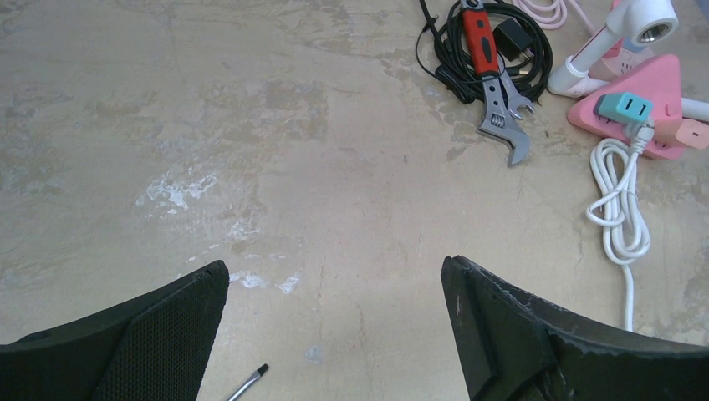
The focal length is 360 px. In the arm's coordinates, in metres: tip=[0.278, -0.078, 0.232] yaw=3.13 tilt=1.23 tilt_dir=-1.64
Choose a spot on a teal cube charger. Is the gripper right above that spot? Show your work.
Teal cube charger: at (624, 108)
Spot straight below the gripper: (312, 312)
Gap right in the picture ≈ 0.343 m
Gap up in the picture ≈ 0.226 m
Picture right, in the arm's axes = (cos(yaw), sin(yaw)) = (cos(3.13), sin(3.13)) = (-1.000, 0.012)
Picture up, in the arm's axes = (-sin(yaw), cos(yaw)) = (-0.012, -1.000)
Move = gap right × picture right + gap up × picture up = 0.343 × (-1.000, 0.012) + 0.226 × (-0.012, -1.000) = (-0.346, -0.222) m
Target = tip + move = (0.278, -0.078) + (-0.346, -0.222) = (-0.068, -0.300) m
Distance to move = √((-0.346)² + (-0.222)²) = 0.411 m
Lined up (within 0.02 m)? 0.411 ≥ 0.02, so no
